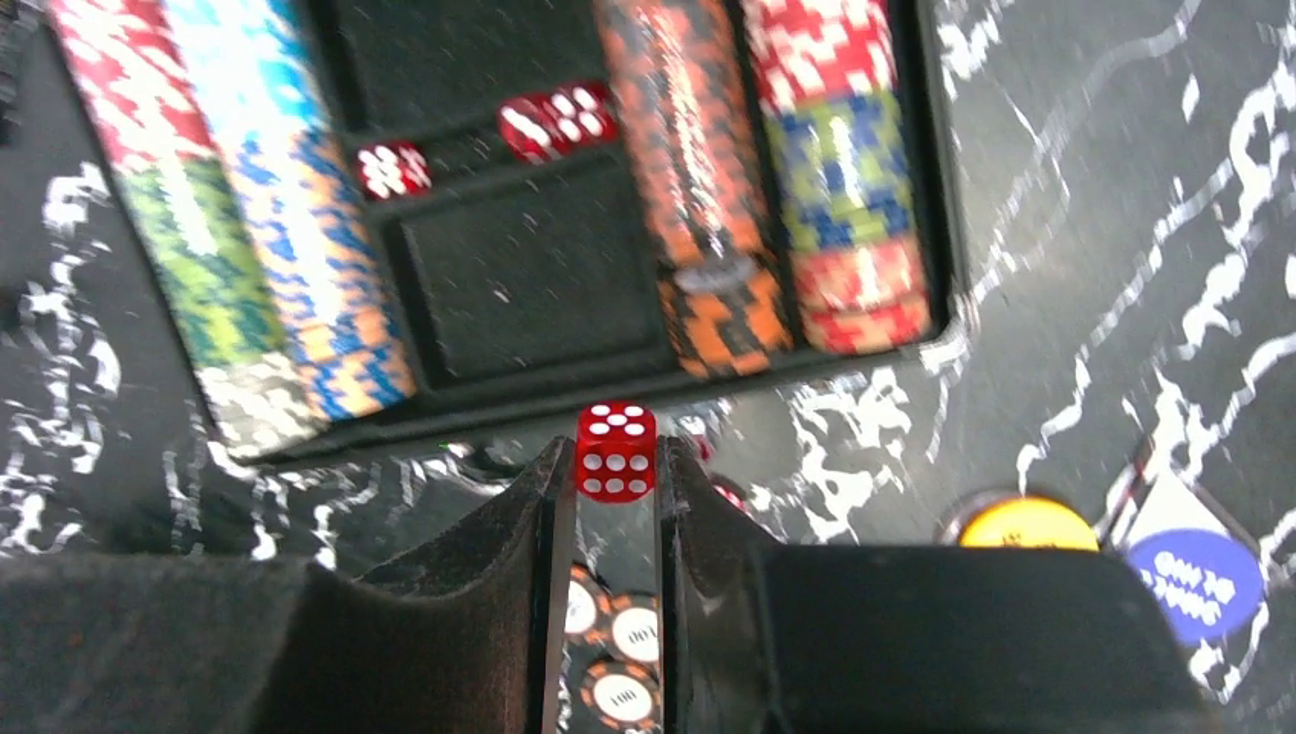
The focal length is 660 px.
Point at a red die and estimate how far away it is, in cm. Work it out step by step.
Pixel: (616, 450)
Opposite edges: (615, 402), (615, 503)
Span in pixels = 503 - 402 = 101 px
Real span ≈ 2.4 cm
Depth = focal length × real span / span in pixels = 660 × 2.4 / 101 = 15.7 cm
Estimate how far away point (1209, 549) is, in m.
0.235
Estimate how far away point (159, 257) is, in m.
0.238
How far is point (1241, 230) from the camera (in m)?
0.215
